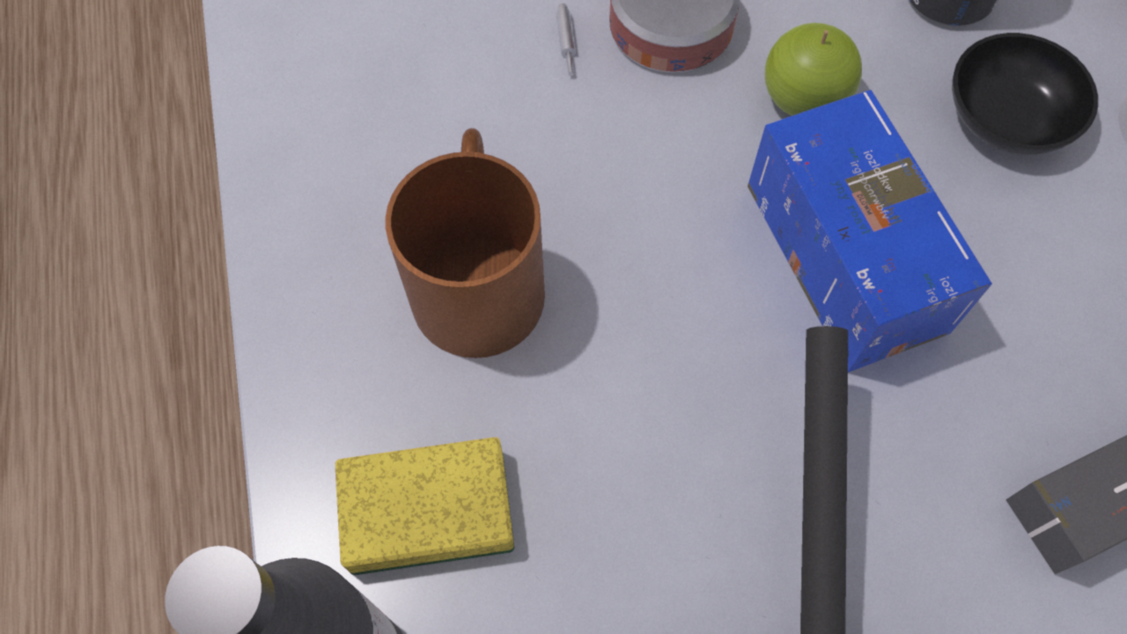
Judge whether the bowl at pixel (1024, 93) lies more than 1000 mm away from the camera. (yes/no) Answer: No.
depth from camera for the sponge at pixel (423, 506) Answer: 541 mm.
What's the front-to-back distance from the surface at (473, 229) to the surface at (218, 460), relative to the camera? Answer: 808 mm.
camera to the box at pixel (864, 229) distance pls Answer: 560 mm.
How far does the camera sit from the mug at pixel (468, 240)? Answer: 632 mm.
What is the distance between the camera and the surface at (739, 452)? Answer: 580 mm.
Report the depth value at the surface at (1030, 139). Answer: 660 mm.
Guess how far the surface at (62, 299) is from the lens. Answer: 1534 mm.
